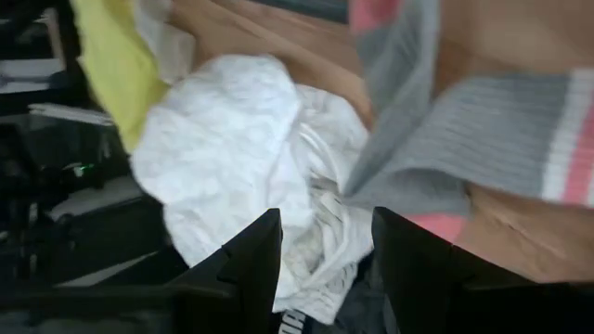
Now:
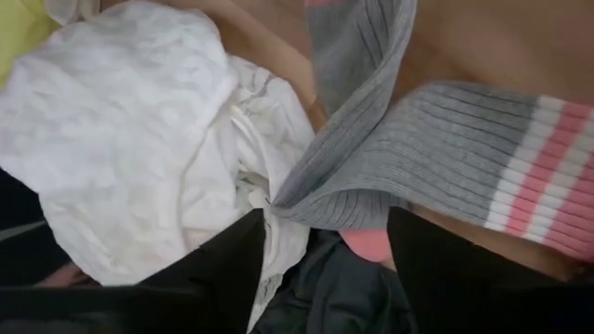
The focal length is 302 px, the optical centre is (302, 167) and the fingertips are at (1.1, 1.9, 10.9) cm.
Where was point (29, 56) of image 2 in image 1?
[156, 106]
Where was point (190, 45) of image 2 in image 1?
[265, 81]
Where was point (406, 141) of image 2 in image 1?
[449, 127]
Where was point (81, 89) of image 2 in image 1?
[191, 125]
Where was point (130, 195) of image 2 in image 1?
[230, 199]
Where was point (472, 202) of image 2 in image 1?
[524, 176]
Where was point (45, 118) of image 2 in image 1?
[170, 148]
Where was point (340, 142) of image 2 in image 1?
[391, 134]
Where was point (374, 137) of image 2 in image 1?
[420, 127]
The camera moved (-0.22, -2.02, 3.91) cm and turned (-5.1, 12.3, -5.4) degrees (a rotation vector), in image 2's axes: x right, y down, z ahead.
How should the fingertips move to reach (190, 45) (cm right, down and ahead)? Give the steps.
Match in image 1: (265, 81)
Lens distortion: small
Without the rotation = (265, 81) rotated by (5.1, -12.3, 5.4) degrees = (205, 39)
Disparity in x = 205 - 190 = 15 px
Pixels from centre = 205 - 302 = -97 px
Depth = (focal length * move right - pixels from centre * move ahead) / disparity = (302 * (-0.22) - (-97) * 3.91) / 15 = (-66.44 - (-379.27)) / 15 = 312.83 / 15 = 20.9 cm
Right of the camera = (x - centre x) * depth / focal length = (190 - 302) * 20.9 / 302 = -7.8 cm
Down from the camera = (y - centre y) * depth / focal length = (45 - 167) * 20.9 / 302 = -8.4 cm
From the fingertips = (right, down, depth) - fingertips = (-7.8, -8.4, 20.9) - (1.1, 1.9, 10.9) = (-8.9, -10.3, 10.0) cm
If I closed now, would that point be between the fingertips? no
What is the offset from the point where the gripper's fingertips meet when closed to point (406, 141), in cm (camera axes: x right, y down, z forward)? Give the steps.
Match in image 1: (449, 127)
Lens distortion: small
Without the rotation = (449, 127) rotated by (5.1, -12.3, 5.4) degrees = (381, 114)
Disparity in y = 114 - 141 = -27 px
Pixels from centre = 114 - 167 = -53 px
Depth = (focal length * move down - pixels from centre * move ahead) / disparity = (302 * (-2.02) - (-53) * 3.91) / (-27) = (-610.04 - (-207.23)) / (-27) = -402.81 / (-27) = 14.9 cm
Right of the camera = (x - centre x) * depth / focal length = (406 - 302) * 14.9 / 302 = 5.1 cm
Down from the camera = (y - centre y) * depth / focal length = (141 - 167) * 14.9 / 302 = -1.3 cm
From the fingertips = (right, down, depth) - fingertips = (5.1, -1.3, 14.9) - (1.1, 1.9, 10.9) = (4.0, -3.2, 4.0) cm
If I closed now, would that point be between the fingertips? no
